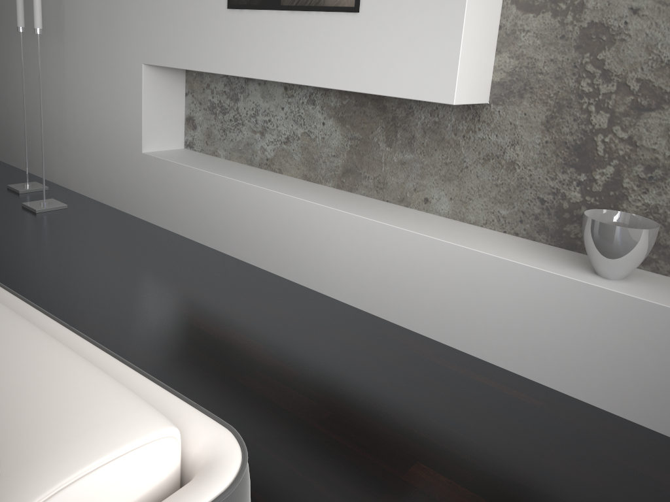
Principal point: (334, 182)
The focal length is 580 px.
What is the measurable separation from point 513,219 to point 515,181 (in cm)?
15

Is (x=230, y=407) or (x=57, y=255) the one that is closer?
(x=230, y=407)

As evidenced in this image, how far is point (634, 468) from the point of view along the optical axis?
1534 millimetres

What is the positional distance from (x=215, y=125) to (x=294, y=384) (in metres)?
1.78

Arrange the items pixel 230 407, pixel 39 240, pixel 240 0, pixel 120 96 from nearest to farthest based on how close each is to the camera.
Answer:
pixel 230 407 < pixel 240 0 < pixel 39 240 < pixel 120 96

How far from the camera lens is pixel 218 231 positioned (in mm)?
2862

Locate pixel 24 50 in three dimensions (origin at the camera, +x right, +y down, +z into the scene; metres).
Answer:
(-2.11, -0.90, 3.92)

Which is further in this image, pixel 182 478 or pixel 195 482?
pixel 182 478

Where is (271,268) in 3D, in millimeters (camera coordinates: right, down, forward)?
(-291, 398, 2654)

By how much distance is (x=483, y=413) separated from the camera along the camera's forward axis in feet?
5.65

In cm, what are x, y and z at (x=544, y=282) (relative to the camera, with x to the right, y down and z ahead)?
(67, 33, 186)

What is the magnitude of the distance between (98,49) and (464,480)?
2963 millimetres

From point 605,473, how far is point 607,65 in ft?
4.06

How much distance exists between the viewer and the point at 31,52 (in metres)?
3.87

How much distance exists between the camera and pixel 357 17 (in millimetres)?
2181

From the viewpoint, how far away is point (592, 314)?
1.78 meters

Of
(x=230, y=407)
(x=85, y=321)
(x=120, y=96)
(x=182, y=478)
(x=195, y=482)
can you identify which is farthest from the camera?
(x=120, y=96)

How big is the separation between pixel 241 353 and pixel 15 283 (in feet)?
3.52

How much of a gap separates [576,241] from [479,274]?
38cm

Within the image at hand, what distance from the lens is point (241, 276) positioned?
259cm

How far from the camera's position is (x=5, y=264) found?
2.52 meters

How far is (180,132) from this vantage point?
337cm
